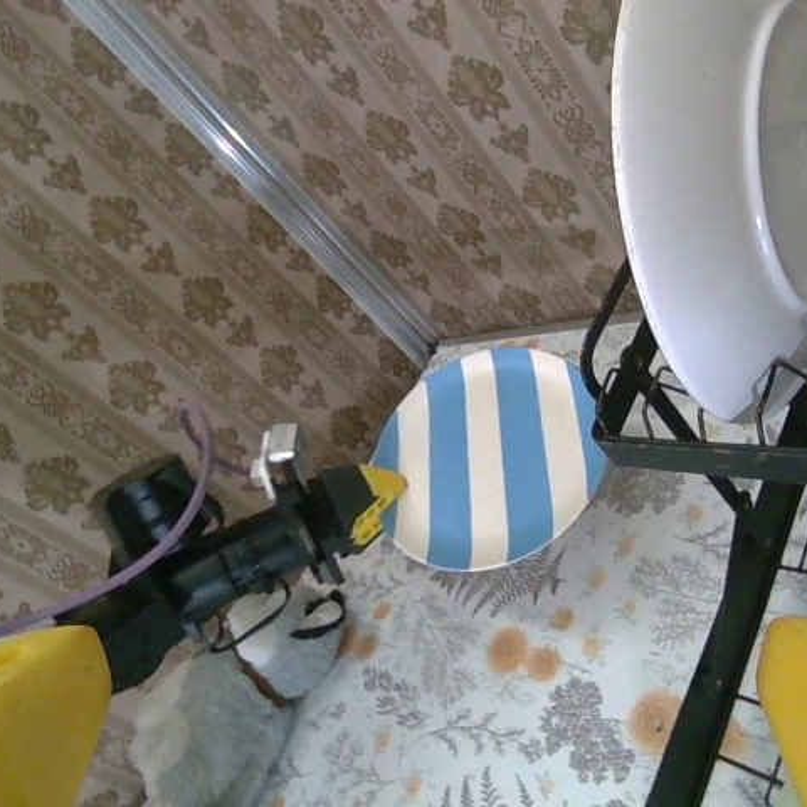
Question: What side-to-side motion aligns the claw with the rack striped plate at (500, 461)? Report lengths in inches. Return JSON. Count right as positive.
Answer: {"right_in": 2.4}

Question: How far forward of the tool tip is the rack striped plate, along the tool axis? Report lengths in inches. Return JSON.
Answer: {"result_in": 15.3}

